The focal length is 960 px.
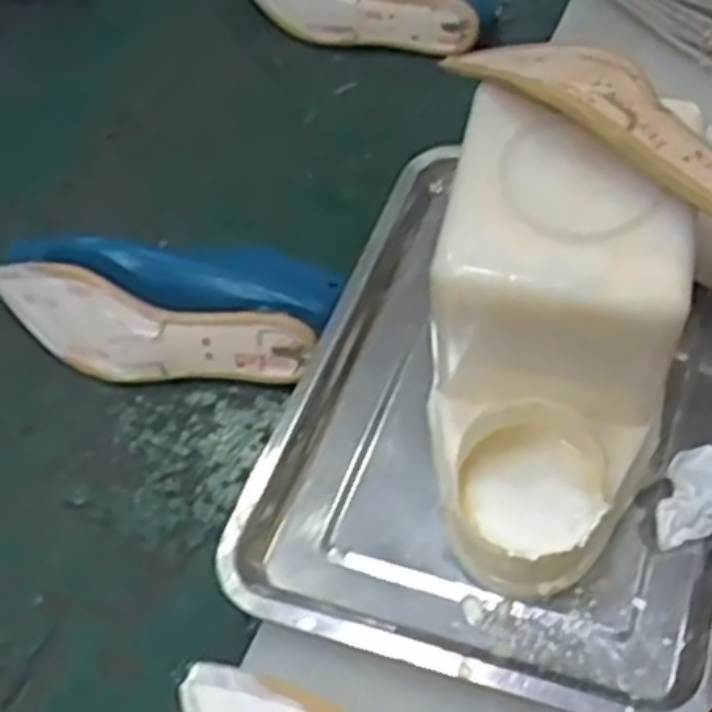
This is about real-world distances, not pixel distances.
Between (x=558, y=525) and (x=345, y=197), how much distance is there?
41.0cm

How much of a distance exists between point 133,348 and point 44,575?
0.167m

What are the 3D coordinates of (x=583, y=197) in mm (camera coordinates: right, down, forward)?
(117, -81, 485)

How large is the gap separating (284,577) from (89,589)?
0.478 ft

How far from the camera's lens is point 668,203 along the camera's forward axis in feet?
1.539

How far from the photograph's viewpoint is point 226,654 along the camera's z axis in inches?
23.45

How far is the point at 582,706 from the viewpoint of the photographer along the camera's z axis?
0.484m

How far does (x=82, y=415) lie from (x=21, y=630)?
0.159 m

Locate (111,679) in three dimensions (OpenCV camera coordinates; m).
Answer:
(-0.147, 0.198, 0.597)

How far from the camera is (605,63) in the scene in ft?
1.672

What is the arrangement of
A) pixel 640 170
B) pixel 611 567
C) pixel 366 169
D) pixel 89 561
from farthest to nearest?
pixel 366 169 > pixel 89 561 > pixel 611 567 > pixel 640 170

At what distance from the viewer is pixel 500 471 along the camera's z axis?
538 mm

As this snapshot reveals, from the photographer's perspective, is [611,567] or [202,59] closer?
[611,567]

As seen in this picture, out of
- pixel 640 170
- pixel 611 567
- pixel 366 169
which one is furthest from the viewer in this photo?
pixel 366 169

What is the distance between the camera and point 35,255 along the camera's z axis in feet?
2.356

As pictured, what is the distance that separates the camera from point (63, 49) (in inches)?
37.43

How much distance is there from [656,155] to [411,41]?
50.4 cm

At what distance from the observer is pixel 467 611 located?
54.1cm

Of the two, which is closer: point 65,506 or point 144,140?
point 65,506

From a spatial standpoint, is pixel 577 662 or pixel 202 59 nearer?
pixel 577 662

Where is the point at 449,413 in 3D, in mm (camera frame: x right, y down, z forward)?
(56, 34, 562)

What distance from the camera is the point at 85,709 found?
58.9cm

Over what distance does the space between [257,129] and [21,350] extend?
0.928 ft
